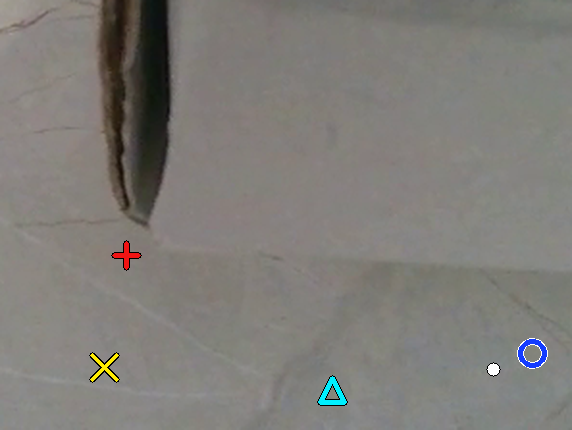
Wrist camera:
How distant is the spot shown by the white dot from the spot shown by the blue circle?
roughly 7 mm

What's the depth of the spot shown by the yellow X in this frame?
Somewhere near 137 mm.

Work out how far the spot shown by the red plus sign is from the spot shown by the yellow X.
Looks like 20 mm.

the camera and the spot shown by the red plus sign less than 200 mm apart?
Yes

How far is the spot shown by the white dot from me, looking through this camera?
Around 142 mm.

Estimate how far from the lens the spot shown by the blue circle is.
I'd say 143 mm.

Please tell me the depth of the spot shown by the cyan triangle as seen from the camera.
Its depth is about 139 mm.

